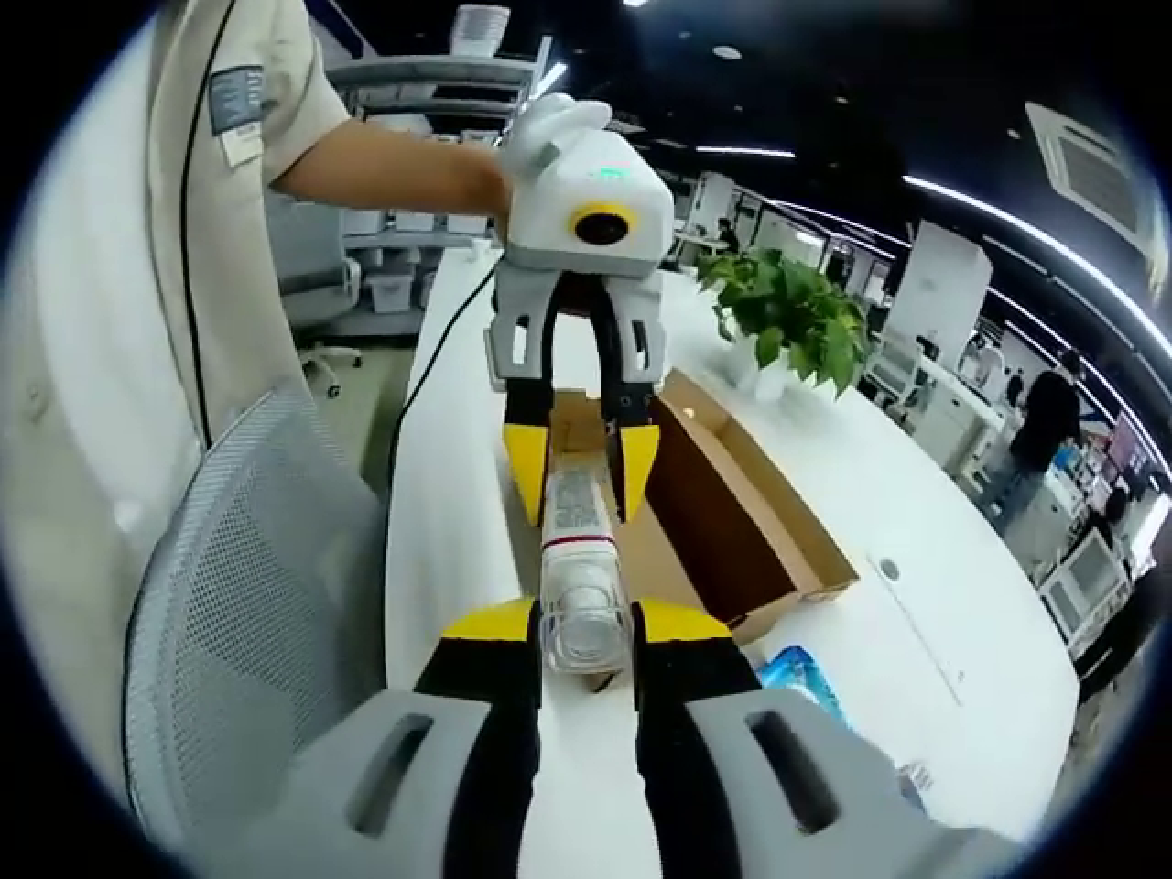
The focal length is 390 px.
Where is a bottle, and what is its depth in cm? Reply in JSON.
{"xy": [583, 599], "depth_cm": 10.8}
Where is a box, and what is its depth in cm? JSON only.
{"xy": [722, 539], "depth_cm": 33.4}
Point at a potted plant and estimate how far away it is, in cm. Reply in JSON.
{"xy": [795, 321], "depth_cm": 59.2}
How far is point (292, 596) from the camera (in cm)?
19.6
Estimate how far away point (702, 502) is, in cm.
36.7
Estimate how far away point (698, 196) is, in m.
5.587
